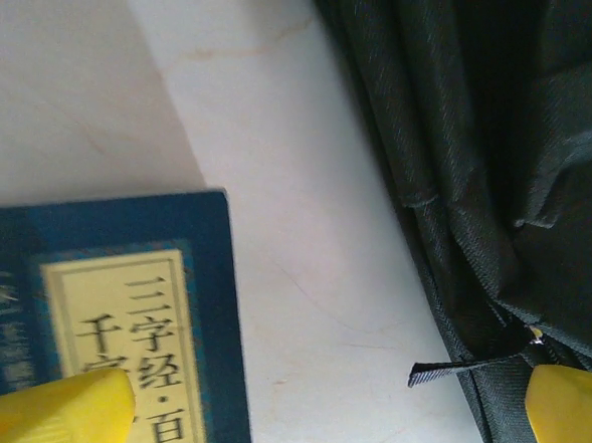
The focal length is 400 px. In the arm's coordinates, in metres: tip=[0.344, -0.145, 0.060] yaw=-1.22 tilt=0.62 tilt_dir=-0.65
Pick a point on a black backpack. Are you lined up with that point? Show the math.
Black backpack: pixel (501, 104)
Where the gripper would land if lowered vertically: (259, 331)
Error right in the picture: about 0.056 m
Error up in the picture: about 0.069 m
Picture right, in the arm's axes = (cos(yaw), sin(yaw)) = (cos(-1.22), sin(-1.22)) = (0.344, -0.939)
Picture up, in the arm's axes = (-sin(yaw), cos(yaw)) = (0.939, 0.344)
Move = error right * picture right + error up * picture up = 0.056 * (0.344, -0.939) + 0.069 * (0.939, 0.344) = (0.084, -0.029) m
New position = tip + move = (0.344, -0.145) + (0.084, -0.029) = (0.428, -0.174) m
Length of the move = sqrt(0.084^2 + (-0.029)^2) = 0.089 m
Lined up (within 0.02 m)? 0.089 >= 0.02, so no
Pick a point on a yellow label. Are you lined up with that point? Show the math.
Yellow label: pixel (119, 308)
Where the gripper would land if lowered vertically: (259, 331)
Error right in the picture: about -0.042 m
Error up in the picture: about 0.017 m
Picture right, in the arm's axes = (cos(yaw), sin(yaw)) = (cos(-1.22), sin(-1.22)) = (0.344, -0.939)
Picture up, in the arm's axes = (-sin(yaw), cos(yaw)) = (0.939, 0.344)
Move = error right * picture right + error up * picture up = -0.042 * (0.344, -0.939) + 0.017 * (0.939, 0.344) = (0.002, 0.045) m
New position = tip + move = (0.344, -0.145) + (0.002, 0.045) = (0.346, -0.100) m
Length of the move = sqrt(0.002^2 + 0.045^2) = 0.045 m
Lined up (within 0.02 m)? 0.045 >= 0.02, so no
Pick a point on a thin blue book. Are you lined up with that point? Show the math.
Thin blue book: pixel (122, 283)
Where the gripper would land if lowered vertically: (259, 331)
Error right in the picture: about -0.040 m
Error up in the picture: about 0.024 m
Picture right, in the arm's axes = (cos(yaw), sin(yaw)) = (cos(-1.22), sin(-1.22)) = (0.344, -0.939)
Picture up, in the arm's axes = (-sin(yaw), cos(yaw)) = (0.939, 0.344)
Move = error right * picture right + error up * picture up = -0.040 * (0.344, -0.939) + 0.024 * (0.939, 0.344) = (0.009, 0.046) m
New position = tip + move = (0.344, -0.145) + (0.009, 0.046) = (0.353, -0.099) m
Length of the move = sqrt(0.009^2 + 0.046^2) = 0.047 m
Lined up (within 0.02 m)? 0.047 >= 0.02, so no
